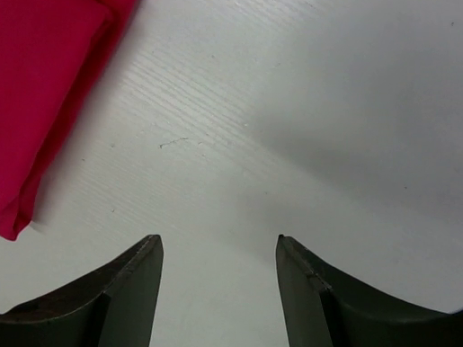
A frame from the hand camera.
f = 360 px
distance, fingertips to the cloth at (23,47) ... 172 mm
